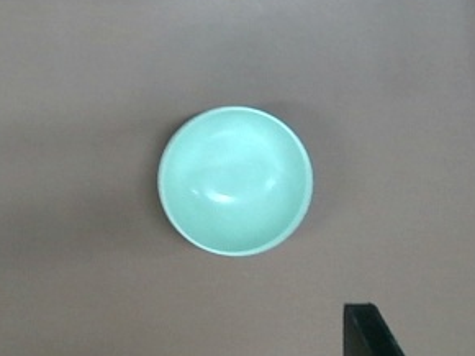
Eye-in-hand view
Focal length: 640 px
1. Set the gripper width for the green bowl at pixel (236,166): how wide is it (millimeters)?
I'd say 141 millimeters.
